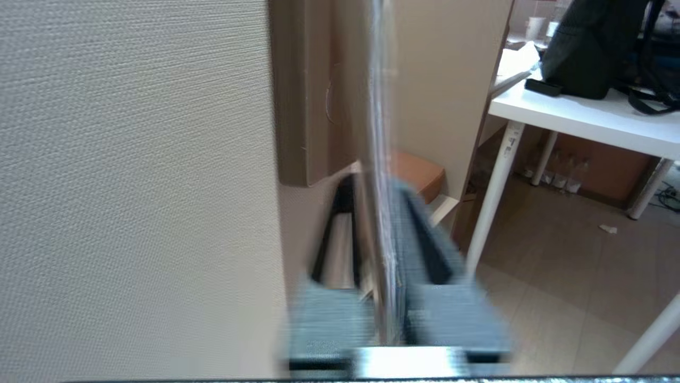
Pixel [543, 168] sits 173 cm from the camera.
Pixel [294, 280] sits 28 cm from the camera.
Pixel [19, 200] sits 12 cm from the camera.
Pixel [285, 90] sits 18 cm from the camera.
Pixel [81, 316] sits 15 cm from the camera.
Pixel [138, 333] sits 17 cm from the camera.
